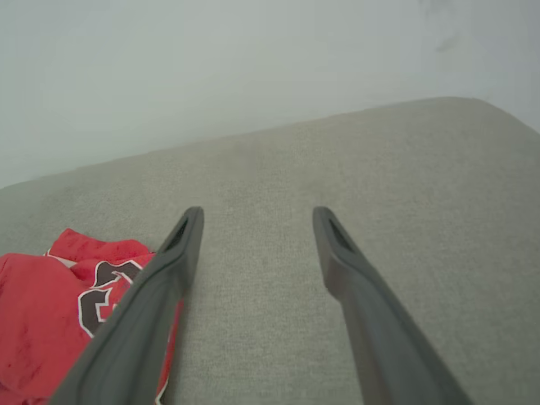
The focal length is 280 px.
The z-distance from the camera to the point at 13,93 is 61.0 centimeters.
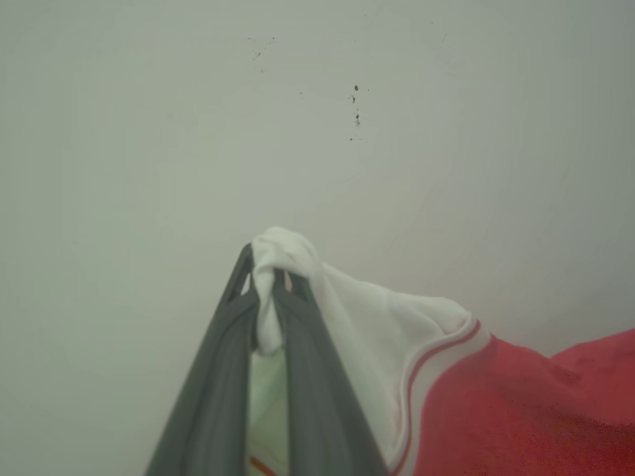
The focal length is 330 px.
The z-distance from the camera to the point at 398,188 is 32.1 centimeters.
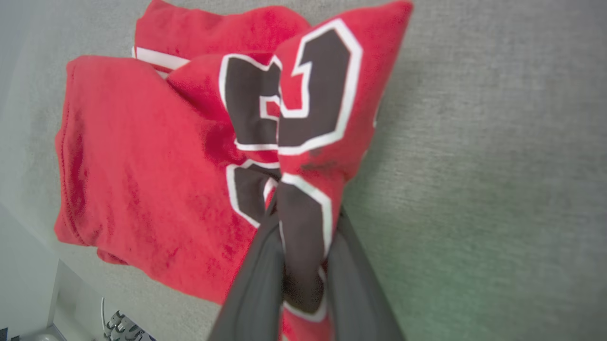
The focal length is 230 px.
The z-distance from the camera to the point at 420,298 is 9.8 centimeters.
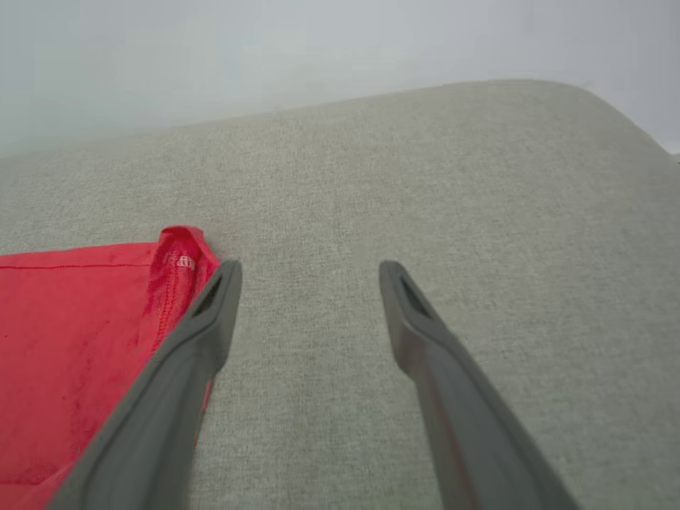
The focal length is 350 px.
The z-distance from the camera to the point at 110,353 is 17.3 centimeters.
